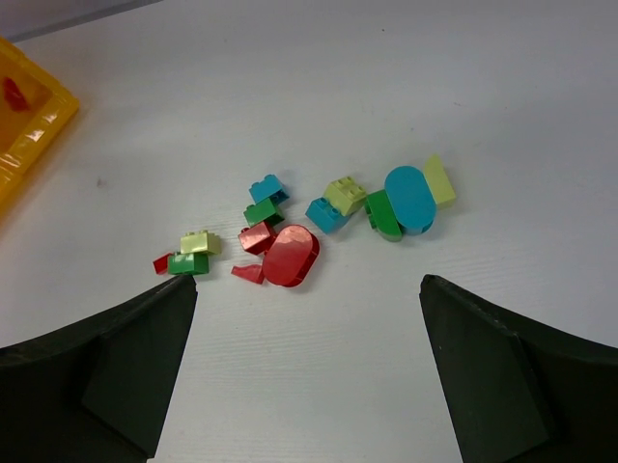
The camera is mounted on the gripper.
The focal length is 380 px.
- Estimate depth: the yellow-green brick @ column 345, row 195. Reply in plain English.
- From the viewpoint of this photo, the yellow-green brick @ column 345, row 195 is 36.6 cm away.
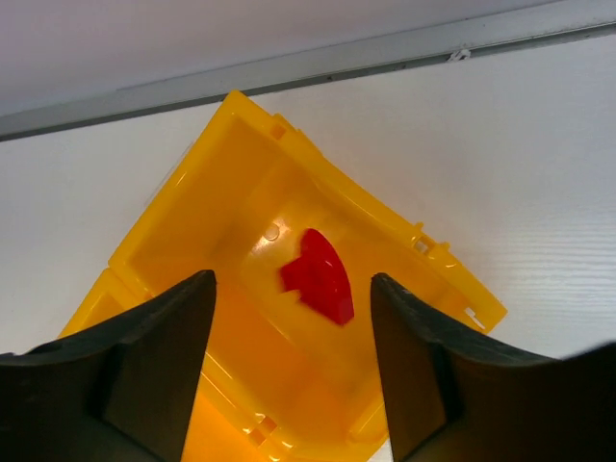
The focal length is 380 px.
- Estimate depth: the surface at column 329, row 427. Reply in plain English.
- From the viewpoint of this photo, the surface at column 329, row 427 is 20.3 cm away.
